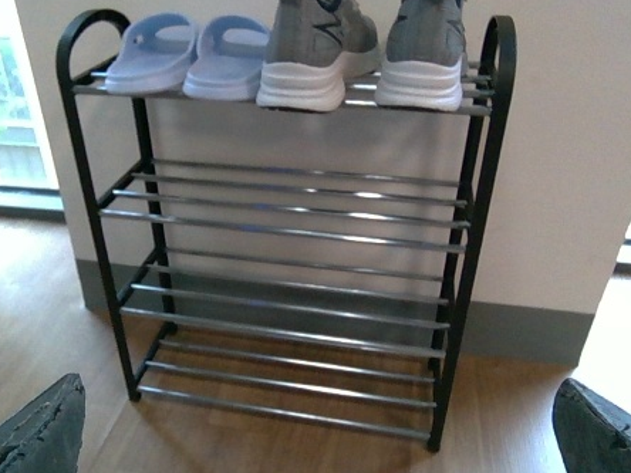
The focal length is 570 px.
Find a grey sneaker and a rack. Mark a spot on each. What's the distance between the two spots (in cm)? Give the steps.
Grey sneaker: at (422, 68), depth ≈ 54.1 cm
Rack: at (274, 351), depth ≈ 105.5 cm
Difference across the image ≈ 37.5 cm
Depth difference = 105.5 − 54.1 = 51.4 cm
Straight-line distance = √(difference across the image² + depth difference²) = √(37.5² + 51.4²) = 63.6 cm
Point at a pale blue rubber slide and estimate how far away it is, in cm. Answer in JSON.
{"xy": [223, 74], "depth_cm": 62.2}
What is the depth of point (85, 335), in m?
1.149
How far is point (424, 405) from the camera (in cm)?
86.2
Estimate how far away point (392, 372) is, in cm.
100.9
